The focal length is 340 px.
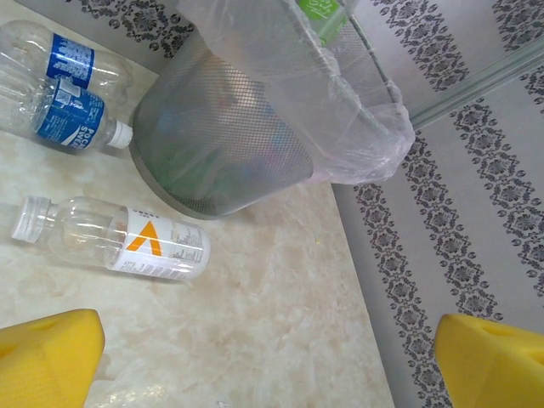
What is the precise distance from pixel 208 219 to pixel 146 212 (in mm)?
150

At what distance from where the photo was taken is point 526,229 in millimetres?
611

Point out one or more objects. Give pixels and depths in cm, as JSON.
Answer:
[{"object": "orange-marked bottle", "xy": [127, 245], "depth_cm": 32.0}]

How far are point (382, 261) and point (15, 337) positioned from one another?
79.0cm

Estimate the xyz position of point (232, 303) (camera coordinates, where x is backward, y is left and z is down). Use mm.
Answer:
(-466, 47, 135)

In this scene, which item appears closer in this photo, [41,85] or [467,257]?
[41,85]

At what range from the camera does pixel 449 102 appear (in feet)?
2.366

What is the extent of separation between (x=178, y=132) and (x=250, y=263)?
0.784ft

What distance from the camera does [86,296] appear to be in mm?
330

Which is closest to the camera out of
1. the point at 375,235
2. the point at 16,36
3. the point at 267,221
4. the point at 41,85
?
the point at 41,85

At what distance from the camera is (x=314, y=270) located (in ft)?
2.128

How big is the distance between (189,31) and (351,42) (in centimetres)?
23.4

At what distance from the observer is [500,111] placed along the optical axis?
670 mm

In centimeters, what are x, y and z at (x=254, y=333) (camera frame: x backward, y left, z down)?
(-47.4, 1.7, 18.0)

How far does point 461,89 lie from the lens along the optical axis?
0.703m

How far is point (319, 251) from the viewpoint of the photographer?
0.691m

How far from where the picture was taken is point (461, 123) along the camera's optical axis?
2.345 feet

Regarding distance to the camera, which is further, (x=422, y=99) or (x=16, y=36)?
(x=422, y=99)
